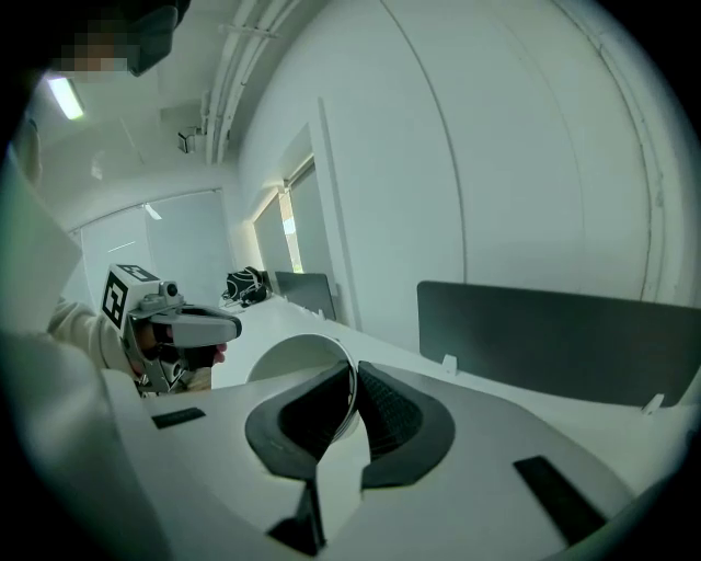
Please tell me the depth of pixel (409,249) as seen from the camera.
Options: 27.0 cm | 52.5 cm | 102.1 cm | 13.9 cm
52.5 cm
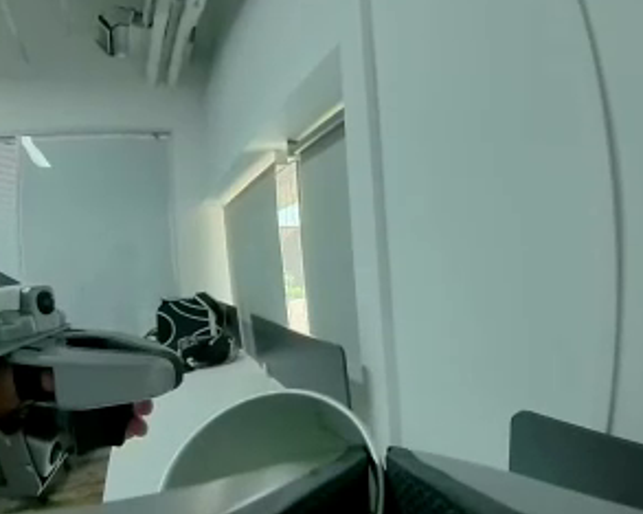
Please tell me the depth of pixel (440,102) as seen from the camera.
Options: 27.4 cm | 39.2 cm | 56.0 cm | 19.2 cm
56.0 cm
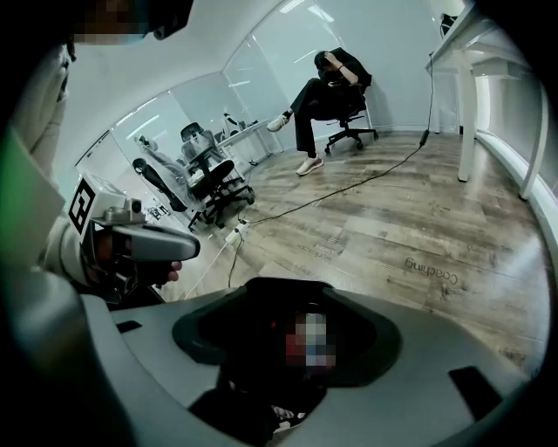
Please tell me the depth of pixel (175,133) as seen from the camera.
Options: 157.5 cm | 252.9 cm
157.5 cm
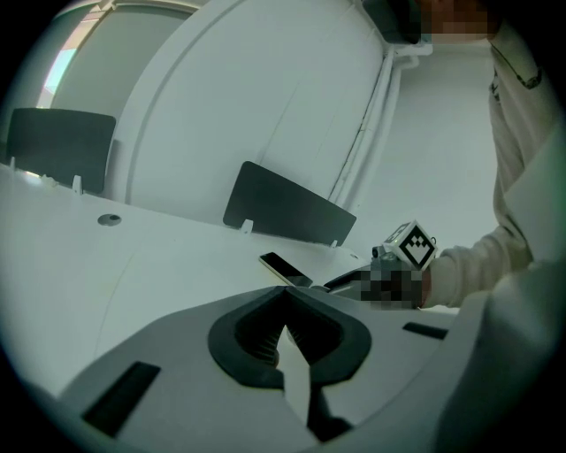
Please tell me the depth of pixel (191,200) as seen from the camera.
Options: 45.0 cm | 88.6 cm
45.0 cm
